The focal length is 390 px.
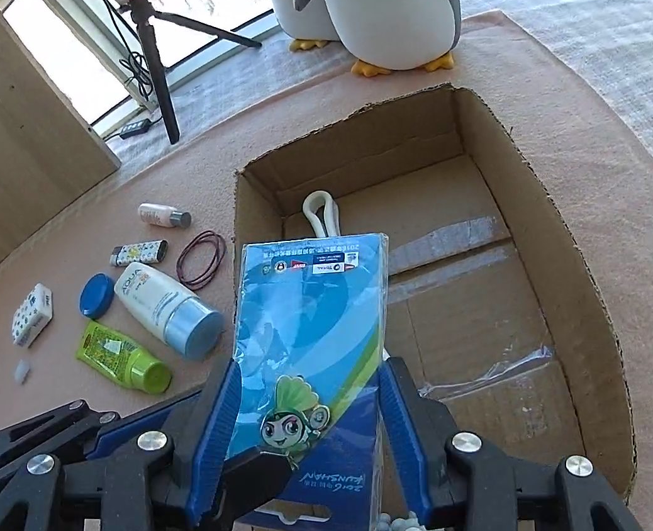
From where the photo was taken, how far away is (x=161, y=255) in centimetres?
35.2

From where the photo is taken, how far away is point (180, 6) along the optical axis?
0.455 metres

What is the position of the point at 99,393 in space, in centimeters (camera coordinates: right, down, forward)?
(-21.4, 12.2, 30.9)

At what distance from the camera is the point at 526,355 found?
193mm

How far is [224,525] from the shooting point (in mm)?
85

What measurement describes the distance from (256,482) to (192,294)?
21.9 centimetres

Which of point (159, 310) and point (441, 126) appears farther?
point (159, 310)

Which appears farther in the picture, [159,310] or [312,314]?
[159,310]

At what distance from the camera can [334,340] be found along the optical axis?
128 millimetres

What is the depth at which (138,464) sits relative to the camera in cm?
6.6

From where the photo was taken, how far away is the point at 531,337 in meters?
0.197

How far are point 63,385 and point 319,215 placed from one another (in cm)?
32.8

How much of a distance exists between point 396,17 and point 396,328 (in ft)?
0.843

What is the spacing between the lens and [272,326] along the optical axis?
13.7 cm

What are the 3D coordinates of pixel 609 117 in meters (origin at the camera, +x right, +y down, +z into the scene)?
(0.231, -0.119, 0.236)

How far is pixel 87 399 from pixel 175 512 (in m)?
0.334

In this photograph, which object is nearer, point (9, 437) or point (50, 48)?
point (9, 437)

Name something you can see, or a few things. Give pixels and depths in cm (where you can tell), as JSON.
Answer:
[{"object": "white sunscreen bottle", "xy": [161, 303], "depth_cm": 28.5}, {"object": "blue printed packet", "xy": [312, 328], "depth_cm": 13.2}, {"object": "open cardboard box", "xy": [589, 272]}, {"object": "patterned white box", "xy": [33, 314], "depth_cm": 37.7}]
